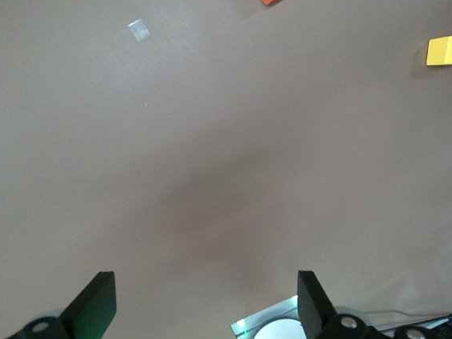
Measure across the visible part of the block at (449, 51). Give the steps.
Real size ~ 5.1 cm
Opposite edges: (449, 36), (449, 64)
Size in the image = 64 - 36 = 28 px
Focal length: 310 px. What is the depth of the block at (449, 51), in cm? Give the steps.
Depth = focal length * real size / size in the image = 310 * 5.1 / 28 = 56.5 cm
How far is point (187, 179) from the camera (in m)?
0.603
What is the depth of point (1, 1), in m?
0.488
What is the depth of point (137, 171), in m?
0.586
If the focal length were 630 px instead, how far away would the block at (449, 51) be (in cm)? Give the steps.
Depth = focal length * real size / size in the image = 630 * 5.1 / 28 = 114.8 cm
